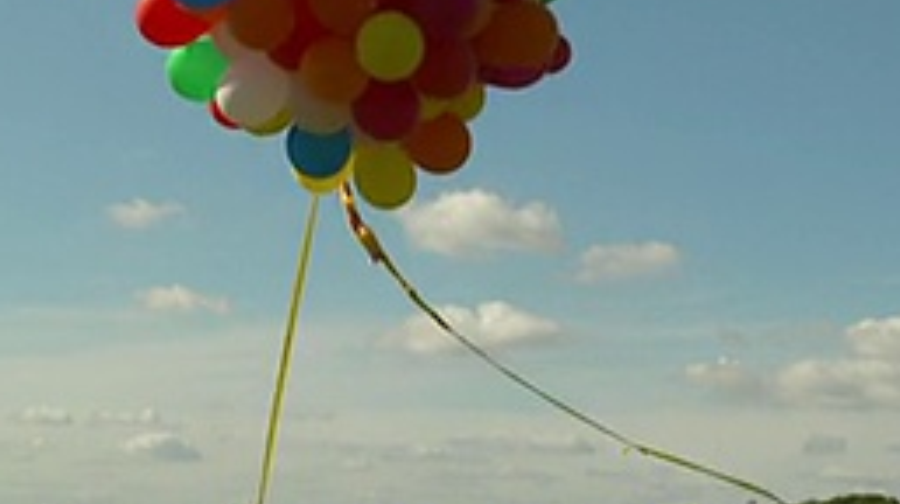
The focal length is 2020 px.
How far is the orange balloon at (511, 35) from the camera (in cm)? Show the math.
Opposite edges: (474, 38), (559, 38)
Real size ≈ 38.5 cm
Apparent size = 559 - 474 = 85 px
Distance from the camera = focal length * real size / apparent size = 2020 * 38.5 / 85 = 914.9 cm
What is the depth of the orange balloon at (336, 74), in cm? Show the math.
Opposite edges: (296, 76), (366, 76)
Real size ≈ 29.9 cm
Apparent size = 366 - 296 = 70 px
Distance from the camera = focal length * real size / apparent size = 2020 * 29.9 / 70 = 862.8 cm
